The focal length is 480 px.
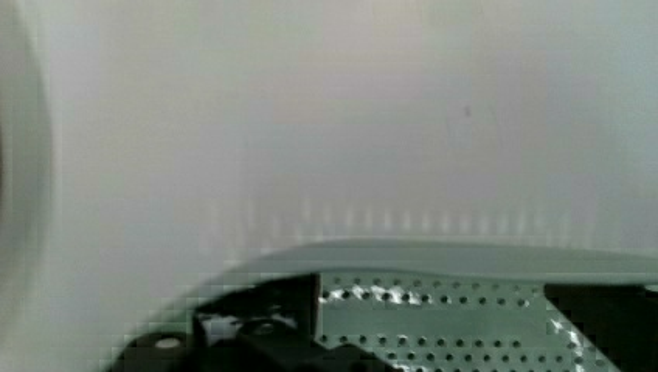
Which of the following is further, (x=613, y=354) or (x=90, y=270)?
(x=90, y=270)

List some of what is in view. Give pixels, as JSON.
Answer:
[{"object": "strainer", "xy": [435, 309]}]

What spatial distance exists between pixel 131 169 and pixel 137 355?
118 mm

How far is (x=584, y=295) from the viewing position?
146mm

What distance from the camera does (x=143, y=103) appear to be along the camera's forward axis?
19.5 centimetres

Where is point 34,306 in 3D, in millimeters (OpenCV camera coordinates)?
(-123, 52, 197)

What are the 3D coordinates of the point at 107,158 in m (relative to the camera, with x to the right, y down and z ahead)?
(-0.093, -0.009, 0.196)

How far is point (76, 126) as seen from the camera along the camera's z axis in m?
0.198

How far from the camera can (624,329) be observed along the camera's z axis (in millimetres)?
126

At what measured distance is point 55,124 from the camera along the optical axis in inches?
7.82

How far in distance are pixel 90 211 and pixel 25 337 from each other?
2.27 inches

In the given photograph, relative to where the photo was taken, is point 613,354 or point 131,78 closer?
point 613,354

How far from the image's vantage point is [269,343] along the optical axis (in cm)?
9.8

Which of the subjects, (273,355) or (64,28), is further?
(64,28)

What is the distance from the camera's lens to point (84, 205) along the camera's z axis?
0.648 feet

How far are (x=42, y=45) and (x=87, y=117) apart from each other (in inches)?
1.40

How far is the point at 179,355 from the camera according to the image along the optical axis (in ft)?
0.306
